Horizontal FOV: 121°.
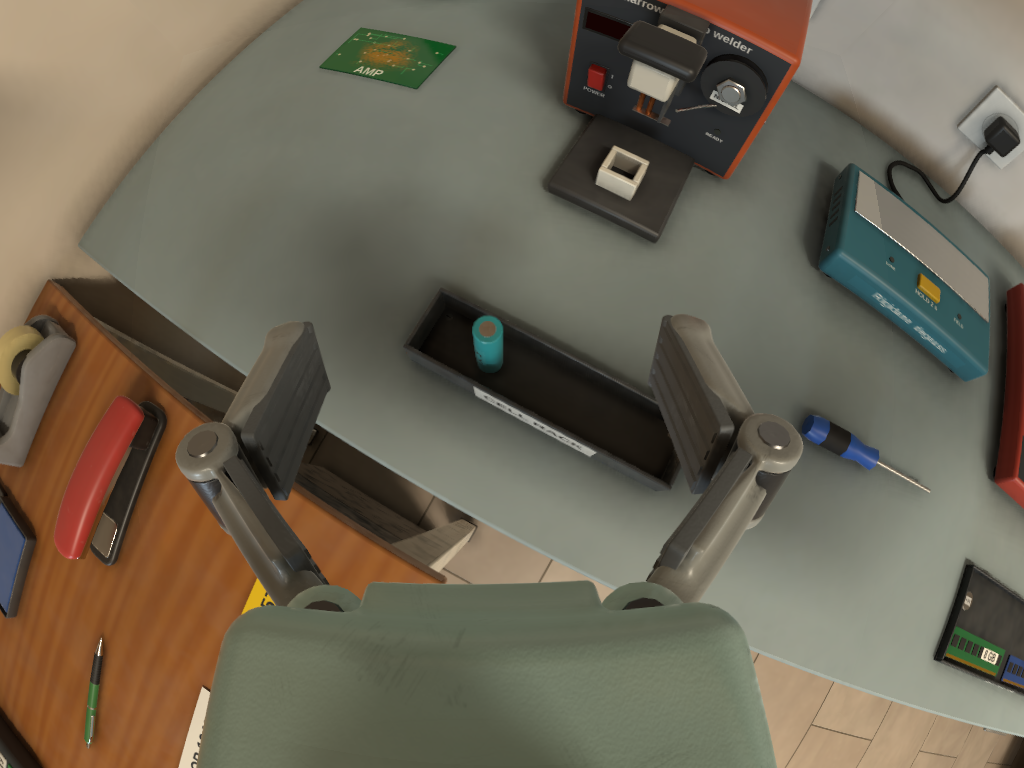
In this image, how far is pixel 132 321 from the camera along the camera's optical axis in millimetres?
529

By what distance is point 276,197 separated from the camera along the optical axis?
0.38m

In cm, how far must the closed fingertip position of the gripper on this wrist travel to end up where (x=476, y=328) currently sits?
14.7

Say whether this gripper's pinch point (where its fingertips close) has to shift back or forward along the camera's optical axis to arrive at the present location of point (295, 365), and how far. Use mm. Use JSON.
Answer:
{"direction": "back", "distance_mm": 21}

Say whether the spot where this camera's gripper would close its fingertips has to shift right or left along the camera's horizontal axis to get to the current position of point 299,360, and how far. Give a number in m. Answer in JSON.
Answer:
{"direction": "left", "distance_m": 0.048}

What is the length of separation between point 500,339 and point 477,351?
0.02 metres

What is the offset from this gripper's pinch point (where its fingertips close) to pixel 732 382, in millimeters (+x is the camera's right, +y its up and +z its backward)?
(59, -9, 29)

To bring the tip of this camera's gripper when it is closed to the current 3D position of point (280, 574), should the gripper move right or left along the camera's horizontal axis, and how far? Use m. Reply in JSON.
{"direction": "left", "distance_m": 0.033}

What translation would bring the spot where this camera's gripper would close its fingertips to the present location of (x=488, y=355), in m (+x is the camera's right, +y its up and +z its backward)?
(-0.008, 0.008, -0.165)

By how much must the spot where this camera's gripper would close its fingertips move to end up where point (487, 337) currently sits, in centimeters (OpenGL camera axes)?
(-0.7, 1.7, -14.4)

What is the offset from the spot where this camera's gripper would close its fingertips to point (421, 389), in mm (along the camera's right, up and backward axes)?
(-57, -14, -205)

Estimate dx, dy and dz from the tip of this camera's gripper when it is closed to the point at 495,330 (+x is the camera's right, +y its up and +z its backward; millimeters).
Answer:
(-3, 21, -145)

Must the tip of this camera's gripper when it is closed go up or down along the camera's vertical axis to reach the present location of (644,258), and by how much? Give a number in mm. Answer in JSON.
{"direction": "up", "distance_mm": 91}

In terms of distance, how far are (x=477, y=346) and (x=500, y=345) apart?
0.01 meters

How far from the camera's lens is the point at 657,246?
0.37m

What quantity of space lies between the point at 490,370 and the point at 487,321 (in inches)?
2.33

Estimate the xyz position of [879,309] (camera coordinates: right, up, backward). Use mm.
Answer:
(336, 68, -352)

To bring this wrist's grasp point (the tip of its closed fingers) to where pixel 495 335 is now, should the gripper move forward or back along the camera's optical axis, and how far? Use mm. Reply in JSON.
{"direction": "forward", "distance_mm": 144}

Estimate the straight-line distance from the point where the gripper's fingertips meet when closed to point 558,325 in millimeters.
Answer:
225

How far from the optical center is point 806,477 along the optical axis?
33.0 cm
